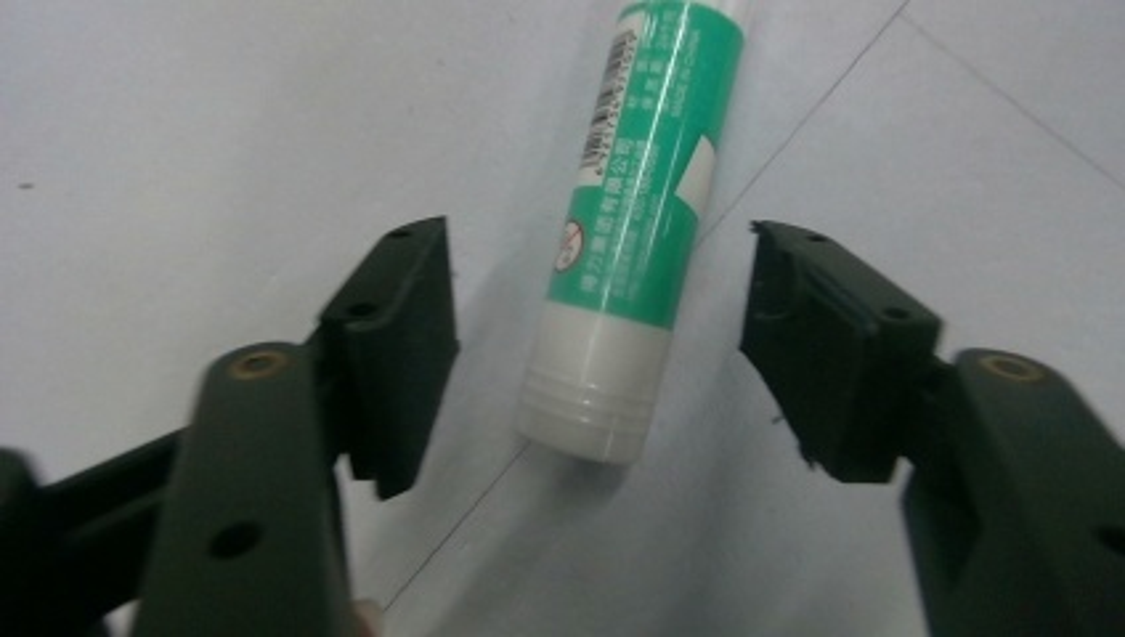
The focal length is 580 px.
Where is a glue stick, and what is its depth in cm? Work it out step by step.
Pixel: (635, 226)
Endpoints: (567, 209), (693, 242)
Span in the image = sqrt((693 - 567)**2 + (242 - 209)**2) = 130 px
True span ~ 2.3 cm
Depth = focal length * true span / span in the image = 580 * 2.3 / 130 = 10.3 cm
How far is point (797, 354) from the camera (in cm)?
8.6
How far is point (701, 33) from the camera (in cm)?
10.0
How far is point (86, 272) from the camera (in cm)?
12.7
